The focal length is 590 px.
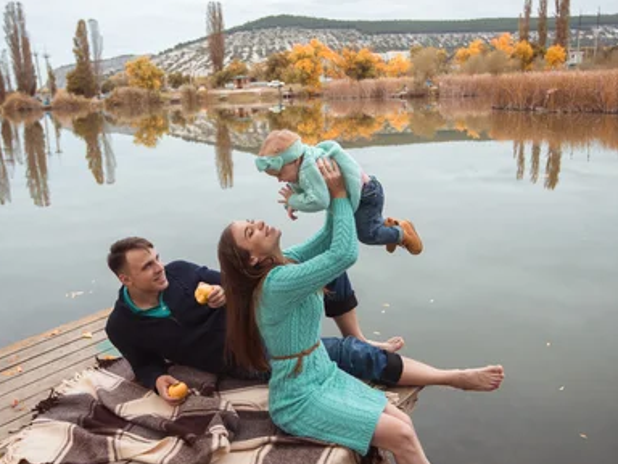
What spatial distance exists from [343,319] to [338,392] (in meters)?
1.00

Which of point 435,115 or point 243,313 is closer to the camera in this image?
point 243,313

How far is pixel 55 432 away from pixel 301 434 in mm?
1209

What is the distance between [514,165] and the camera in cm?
1150

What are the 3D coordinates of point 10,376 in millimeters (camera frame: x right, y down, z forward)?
(-1771, 854, 3487)

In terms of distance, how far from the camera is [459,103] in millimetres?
29675

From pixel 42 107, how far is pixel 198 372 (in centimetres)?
5019

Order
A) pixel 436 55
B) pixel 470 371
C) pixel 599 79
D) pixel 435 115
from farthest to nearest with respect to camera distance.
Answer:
pixel 436 55 → pixel 435 115 → pixel 599 79 → pixel 470 371

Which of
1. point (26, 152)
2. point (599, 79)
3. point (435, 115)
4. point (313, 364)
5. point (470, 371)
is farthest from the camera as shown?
point (435, 115)

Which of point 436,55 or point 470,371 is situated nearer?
point 470,371

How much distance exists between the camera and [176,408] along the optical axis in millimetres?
2887

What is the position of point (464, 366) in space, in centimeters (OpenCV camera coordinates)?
(106, 92, 405)

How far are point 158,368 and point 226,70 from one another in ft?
203

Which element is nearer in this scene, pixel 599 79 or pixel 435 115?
pixel 599 79

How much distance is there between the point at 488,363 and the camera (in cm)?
410

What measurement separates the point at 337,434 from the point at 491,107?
25.6 metres

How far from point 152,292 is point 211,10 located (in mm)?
61584

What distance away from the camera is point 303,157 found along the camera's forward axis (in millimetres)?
2626

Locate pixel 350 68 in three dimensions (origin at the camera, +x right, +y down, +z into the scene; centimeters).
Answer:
(362, -1445, 5285)

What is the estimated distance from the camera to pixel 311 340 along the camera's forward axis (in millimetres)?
2498

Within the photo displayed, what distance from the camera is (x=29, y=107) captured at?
45.6 meters

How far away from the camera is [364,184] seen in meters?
3.19

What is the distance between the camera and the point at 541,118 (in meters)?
19.8
